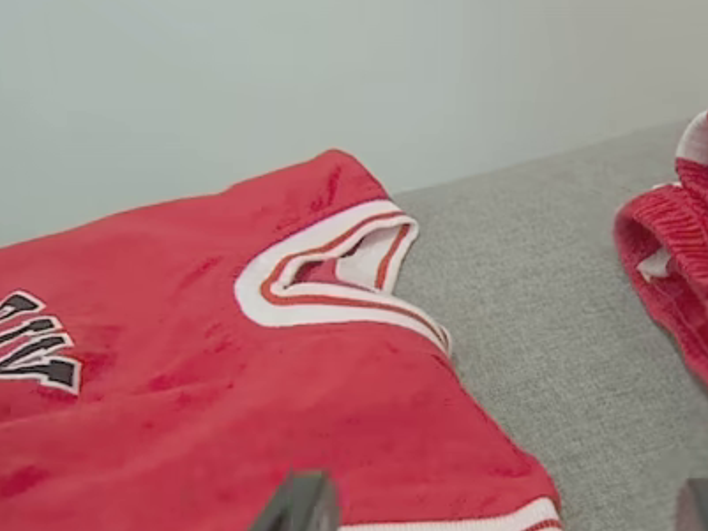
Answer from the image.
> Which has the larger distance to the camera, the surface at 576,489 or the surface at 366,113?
the surface at 366,113
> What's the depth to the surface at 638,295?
271 mm
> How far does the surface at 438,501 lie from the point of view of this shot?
190 mm
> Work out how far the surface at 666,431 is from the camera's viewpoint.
212 mm
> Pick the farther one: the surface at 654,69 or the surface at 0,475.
the surface at 654,69
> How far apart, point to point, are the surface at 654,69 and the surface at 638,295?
472 mm
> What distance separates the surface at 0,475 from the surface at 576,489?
139 mm
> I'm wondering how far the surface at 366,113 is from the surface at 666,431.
500 mm
